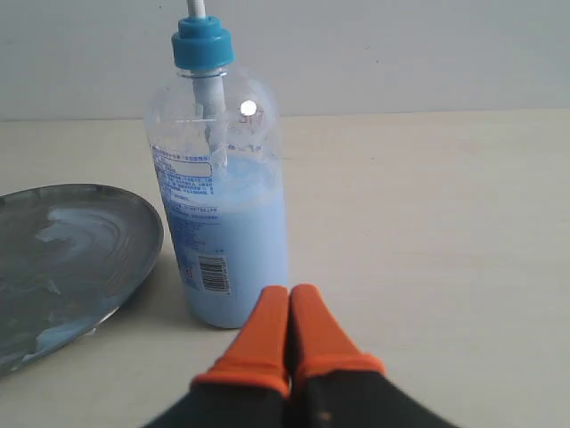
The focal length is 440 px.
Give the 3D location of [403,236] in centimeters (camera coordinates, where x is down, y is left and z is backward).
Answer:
(3.9, -11.9, -43.6)

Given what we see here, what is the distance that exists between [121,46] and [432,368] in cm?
58.7

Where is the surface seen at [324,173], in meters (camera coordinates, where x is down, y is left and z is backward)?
(-0.030, -0.051, -0.545)

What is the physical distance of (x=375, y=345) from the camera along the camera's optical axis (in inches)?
13.09

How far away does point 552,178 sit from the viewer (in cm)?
51.0

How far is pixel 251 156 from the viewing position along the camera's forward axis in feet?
0.898

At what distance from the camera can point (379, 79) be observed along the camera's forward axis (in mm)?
652

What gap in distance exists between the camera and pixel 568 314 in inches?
13.67

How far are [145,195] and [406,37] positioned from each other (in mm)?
411

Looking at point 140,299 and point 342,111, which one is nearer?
point 140,299

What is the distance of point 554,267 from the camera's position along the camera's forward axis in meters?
0.390

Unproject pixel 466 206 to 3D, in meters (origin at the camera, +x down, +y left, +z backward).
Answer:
(0.010, -0.196, -0.473)

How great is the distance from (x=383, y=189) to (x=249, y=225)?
0.255m

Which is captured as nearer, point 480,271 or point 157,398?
point 157,398

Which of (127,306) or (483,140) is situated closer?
(127,306)

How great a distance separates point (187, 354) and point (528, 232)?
13.27 inches

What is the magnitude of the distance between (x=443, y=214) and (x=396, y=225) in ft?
0.176

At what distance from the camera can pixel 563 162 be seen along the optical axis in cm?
53.7

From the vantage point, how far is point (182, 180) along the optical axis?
0.903 ft

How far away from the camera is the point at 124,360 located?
0.332 meters

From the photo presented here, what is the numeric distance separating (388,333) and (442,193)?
0.698 feet

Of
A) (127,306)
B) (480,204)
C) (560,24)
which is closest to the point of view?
(127,306)

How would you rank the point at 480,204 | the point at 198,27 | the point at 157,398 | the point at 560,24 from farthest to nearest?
1. the point at 560,24
2. the point at 480,204
3. the point at 157,398
4. the point at 198,27
